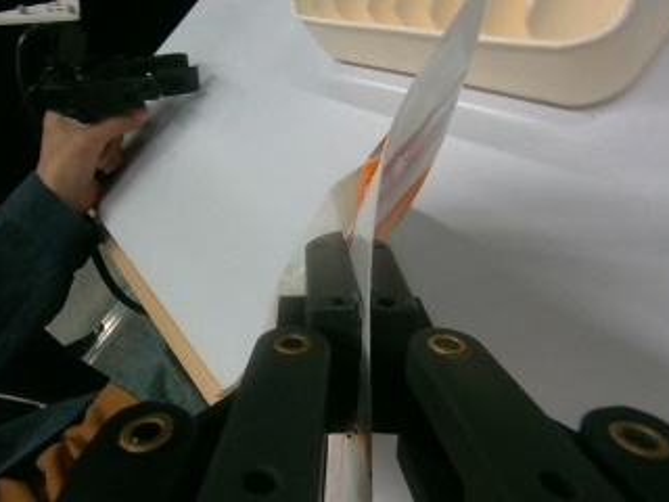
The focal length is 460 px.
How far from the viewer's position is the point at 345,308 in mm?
83

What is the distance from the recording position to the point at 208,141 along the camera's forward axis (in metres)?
0.400

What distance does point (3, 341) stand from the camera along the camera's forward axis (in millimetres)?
405

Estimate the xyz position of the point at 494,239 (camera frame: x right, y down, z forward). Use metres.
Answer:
(0.076, -0.005, 0.224)

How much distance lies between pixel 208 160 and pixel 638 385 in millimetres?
331

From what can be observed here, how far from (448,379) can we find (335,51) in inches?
12.26

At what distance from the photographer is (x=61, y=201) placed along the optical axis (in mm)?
402

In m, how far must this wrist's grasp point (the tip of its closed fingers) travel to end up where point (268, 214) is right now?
0.210

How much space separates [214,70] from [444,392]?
465 mm

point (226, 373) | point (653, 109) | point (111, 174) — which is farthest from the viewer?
point (111, 174)

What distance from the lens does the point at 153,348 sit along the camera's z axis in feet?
1.388

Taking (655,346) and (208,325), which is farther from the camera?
(208,325)

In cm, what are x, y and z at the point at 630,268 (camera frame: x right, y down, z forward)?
(11.7, 0.7, 19.0)

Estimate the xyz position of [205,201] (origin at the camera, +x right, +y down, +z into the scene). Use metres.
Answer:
(-0.104, -0.040, 0.360)

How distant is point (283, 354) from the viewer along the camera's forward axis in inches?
2.76

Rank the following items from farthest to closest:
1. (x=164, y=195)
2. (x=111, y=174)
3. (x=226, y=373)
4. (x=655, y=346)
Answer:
(x=111, y=174) > (x=164, y=195) > (x=226, y=373) > (x=655, y=346)

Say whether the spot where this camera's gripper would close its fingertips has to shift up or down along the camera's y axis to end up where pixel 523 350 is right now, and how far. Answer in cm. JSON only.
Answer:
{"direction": "down", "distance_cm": 3.5}

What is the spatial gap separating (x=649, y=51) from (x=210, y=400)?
0.291 m

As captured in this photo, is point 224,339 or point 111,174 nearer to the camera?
point 224,339

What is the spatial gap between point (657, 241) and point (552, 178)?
5.1cm

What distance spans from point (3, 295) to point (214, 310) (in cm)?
24.4

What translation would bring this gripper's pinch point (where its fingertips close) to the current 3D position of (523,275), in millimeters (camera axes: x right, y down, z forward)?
(84, 4, 96)

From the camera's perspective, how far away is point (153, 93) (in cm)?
41.2

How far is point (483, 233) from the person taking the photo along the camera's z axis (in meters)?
0.228

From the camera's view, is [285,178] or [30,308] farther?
[30,308]

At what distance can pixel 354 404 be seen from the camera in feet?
0.273

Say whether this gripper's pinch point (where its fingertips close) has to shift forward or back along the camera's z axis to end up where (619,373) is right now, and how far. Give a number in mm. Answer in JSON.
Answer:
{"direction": "forward", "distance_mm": 64}
